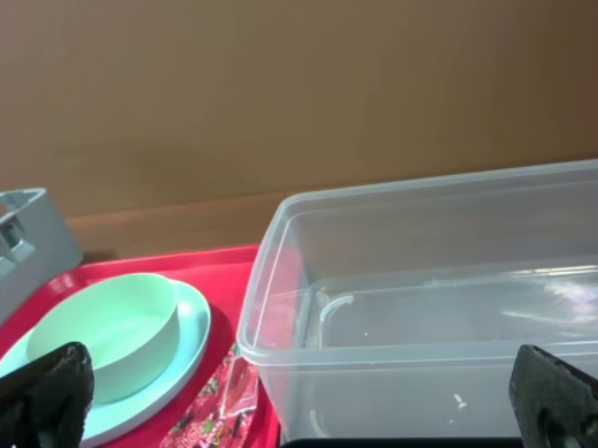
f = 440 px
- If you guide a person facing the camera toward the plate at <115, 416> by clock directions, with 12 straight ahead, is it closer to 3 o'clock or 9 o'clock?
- 3 o'clock
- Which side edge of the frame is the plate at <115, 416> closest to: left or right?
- left
